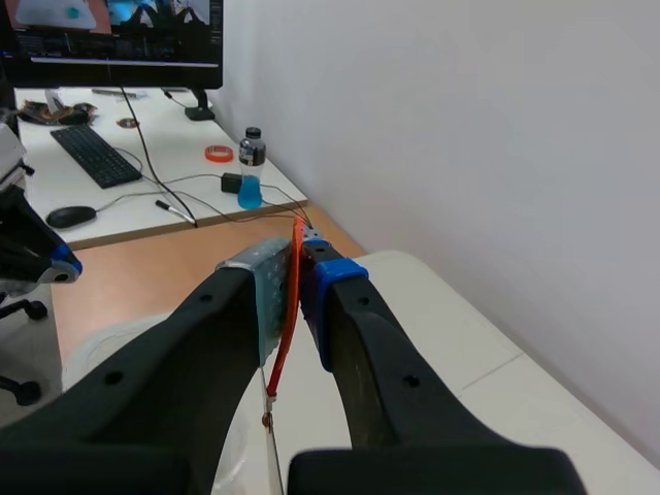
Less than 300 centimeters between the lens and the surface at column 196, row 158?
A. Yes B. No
A
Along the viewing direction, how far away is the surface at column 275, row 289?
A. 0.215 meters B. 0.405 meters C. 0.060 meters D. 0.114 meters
D
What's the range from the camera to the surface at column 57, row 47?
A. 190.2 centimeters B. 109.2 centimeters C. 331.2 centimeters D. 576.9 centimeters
B
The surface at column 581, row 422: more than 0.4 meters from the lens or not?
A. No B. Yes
B
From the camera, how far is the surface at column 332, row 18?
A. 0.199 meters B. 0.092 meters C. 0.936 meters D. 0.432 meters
C
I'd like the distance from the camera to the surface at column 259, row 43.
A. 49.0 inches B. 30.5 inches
A
